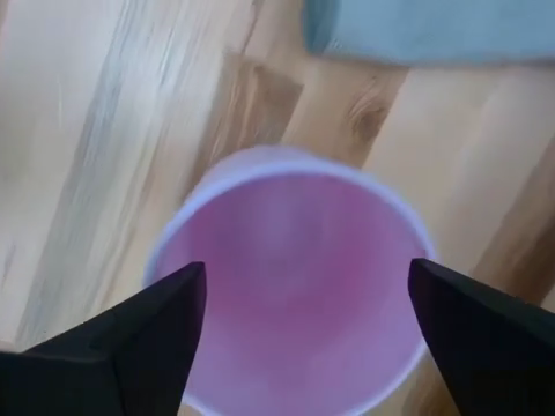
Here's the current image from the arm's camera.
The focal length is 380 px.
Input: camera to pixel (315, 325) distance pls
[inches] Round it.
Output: 7 inches
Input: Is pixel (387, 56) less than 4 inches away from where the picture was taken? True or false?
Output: false
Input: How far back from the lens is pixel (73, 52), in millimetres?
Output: 166 millimetres
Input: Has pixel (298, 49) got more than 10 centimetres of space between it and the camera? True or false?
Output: true
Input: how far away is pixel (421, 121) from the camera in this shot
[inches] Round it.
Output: 8 inches
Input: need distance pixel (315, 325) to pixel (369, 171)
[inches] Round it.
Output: 3 inches
